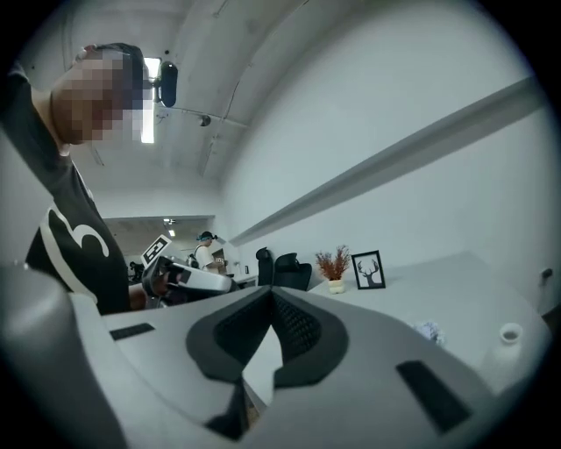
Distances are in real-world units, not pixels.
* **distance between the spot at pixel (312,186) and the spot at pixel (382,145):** 57.2 cm
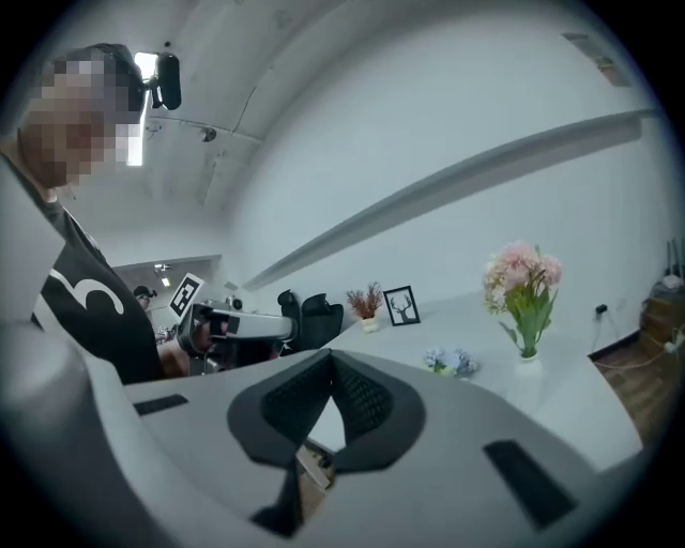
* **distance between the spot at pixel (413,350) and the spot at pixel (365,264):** 78.3 cm
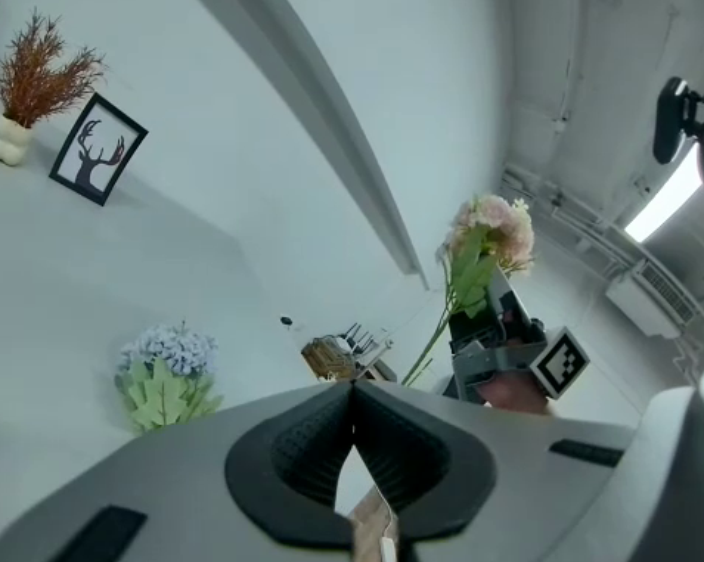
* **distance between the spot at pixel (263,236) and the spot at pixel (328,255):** 47.8 cm
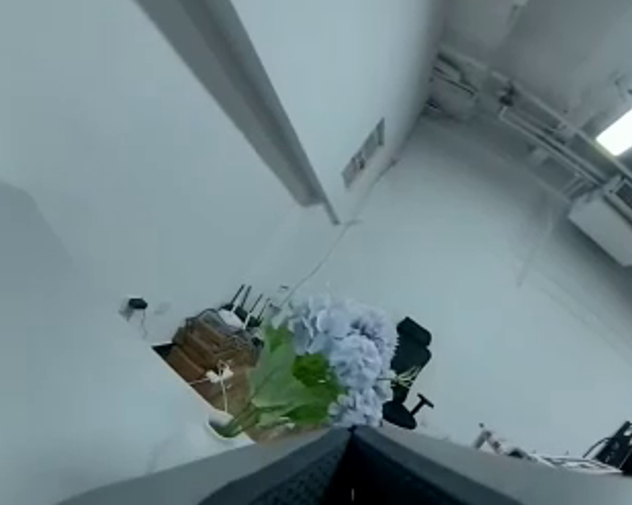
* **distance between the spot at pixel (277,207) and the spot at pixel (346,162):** 57.2 cm
